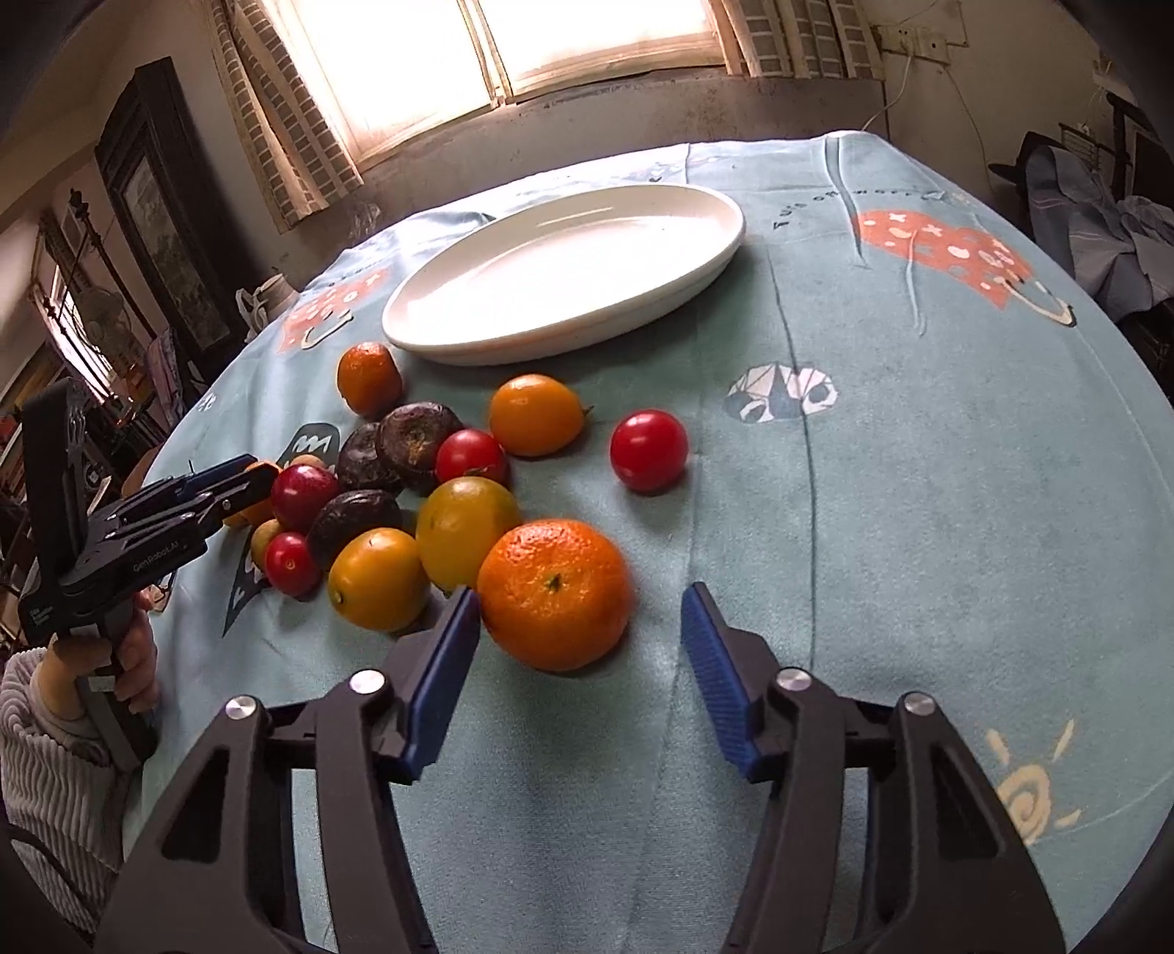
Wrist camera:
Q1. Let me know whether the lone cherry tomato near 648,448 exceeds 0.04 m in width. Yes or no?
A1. No

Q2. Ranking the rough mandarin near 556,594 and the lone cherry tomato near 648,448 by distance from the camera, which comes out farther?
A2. The lone cherry tomato

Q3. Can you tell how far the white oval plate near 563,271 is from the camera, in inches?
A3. 12.0 in

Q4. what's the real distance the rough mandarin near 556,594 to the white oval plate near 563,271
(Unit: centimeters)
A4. 26.3 cm

